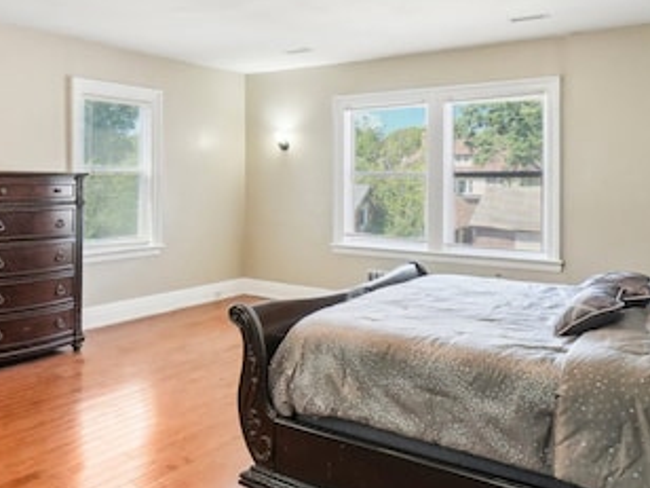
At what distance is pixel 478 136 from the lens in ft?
20.0

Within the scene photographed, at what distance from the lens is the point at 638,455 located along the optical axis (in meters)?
2.11

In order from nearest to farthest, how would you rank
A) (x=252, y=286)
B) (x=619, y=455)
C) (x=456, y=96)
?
(x=619, y=455), (x=456, y=96), (x=252, y=286)

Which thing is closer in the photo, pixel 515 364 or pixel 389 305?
pixel 515 364

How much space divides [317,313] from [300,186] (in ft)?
13.8

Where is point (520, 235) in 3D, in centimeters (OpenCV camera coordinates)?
(163, -10, 603)

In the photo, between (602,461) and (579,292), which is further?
(579,292)

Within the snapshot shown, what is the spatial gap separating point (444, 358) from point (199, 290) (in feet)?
15.4

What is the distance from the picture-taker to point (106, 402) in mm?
3748

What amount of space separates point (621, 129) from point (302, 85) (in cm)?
298

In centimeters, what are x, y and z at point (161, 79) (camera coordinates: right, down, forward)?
(-162, -163, 604)

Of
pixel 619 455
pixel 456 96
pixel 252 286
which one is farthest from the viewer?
pixel 252 286

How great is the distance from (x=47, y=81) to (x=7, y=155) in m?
0.73

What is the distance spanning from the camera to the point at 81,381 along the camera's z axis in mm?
4089

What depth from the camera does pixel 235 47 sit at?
224 inches

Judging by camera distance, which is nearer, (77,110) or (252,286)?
(77,110)

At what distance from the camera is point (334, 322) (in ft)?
8.95

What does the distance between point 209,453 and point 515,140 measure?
402cm

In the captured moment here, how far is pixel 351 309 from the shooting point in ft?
9.82

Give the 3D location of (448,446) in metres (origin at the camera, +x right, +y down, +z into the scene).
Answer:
(0.39, 0.68, 2.38)

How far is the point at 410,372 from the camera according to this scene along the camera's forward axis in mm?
2467

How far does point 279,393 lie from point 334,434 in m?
0.27

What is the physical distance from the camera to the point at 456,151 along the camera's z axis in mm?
6191
